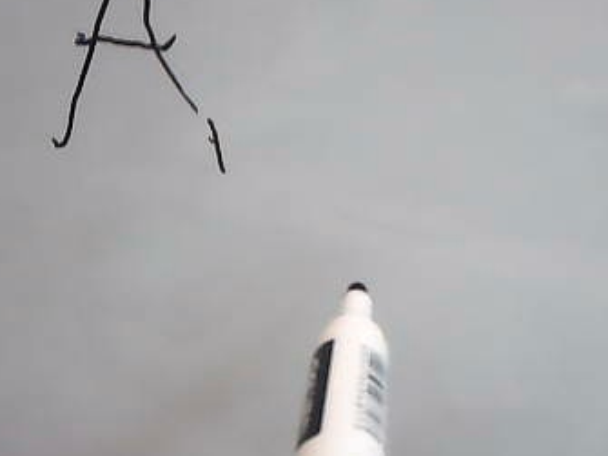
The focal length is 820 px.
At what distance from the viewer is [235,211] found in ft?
1.22

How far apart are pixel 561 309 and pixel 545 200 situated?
45 mm

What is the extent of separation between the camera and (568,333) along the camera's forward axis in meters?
0.32

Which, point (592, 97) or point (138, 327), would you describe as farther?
point (138, 327)

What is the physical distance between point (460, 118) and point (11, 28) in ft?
0.70

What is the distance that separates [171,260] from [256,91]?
0.09 meters

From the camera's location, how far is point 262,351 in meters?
0.39

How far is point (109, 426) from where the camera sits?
437mm

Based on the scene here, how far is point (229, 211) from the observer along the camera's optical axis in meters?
0.37

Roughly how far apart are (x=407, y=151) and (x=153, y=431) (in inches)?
8.03

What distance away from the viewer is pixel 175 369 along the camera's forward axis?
0.41 meters

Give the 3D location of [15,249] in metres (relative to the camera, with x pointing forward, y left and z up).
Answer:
(0.429, 0.143, -0.011)

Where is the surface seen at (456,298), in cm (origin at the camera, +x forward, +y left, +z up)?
(33.5, -6.3, -2.9)

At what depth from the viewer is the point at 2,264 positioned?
43.5 centimetres

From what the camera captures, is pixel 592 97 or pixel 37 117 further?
pixel 37 117

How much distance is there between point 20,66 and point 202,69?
0.09 meters

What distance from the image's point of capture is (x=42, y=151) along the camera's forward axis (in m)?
0.41

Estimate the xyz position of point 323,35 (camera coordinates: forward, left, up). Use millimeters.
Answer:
(335, -8, 76)

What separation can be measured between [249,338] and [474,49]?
0.549 feet

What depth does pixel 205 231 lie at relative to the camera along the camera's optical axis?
38.2 centimetres
